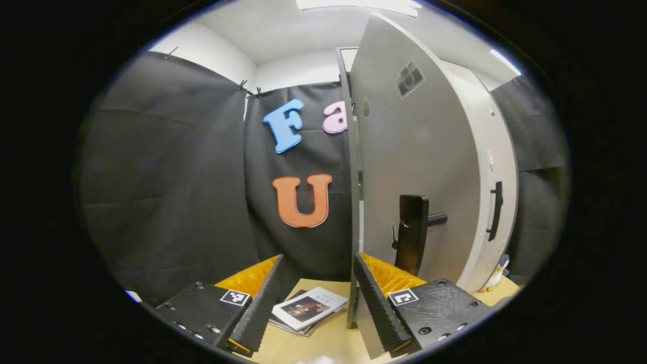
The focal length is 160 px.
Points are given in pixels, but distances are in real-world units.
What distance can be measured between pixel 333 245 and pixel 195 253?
2.285 ft

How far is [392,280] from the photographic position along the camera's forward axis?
0.287 feet

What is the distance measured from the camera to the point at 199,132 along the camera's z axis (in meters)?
0.537

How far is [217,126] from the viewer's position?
628mm

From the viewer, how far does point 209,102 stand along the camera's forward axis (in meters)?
0.547

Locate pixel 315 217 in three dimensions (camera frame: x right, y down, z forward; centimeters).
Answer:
(-4.1, 19.7, 81.7)

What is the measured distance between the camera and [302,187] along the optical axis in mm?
827

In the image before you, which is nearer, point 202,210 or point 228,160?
point 202,210

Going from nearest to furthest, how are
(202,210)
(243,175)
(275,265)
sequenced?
(275,265) < (202,210) < (243,175)

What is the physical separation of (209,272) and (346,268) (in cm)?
73.1

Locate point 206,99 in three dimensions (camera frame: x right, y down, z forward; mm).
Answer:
(-569, -469, 530)

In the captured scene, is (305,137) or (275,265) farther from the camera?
(305,137)

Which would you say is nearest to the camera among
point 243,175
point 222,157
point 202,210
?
point 202,210

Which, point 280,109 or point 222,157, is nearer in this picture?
point 222,157

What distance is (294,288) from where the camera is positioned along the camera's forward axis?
69.7cm

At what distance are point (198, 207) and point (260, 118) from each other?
0.664 m

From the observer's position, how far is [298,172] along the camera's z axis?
0.827m

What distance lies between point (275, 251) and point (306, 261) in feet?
0.618

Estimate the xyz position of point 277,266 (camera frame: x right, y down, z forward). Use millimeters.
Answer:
(-39, 81, 119)

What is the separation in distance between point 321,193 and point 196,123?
28.87 inches

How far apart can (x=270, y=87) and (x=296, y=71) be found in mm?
238

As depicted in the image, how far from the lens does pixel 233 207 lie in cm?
72.0

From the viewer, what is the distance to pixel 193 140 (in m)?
0.509
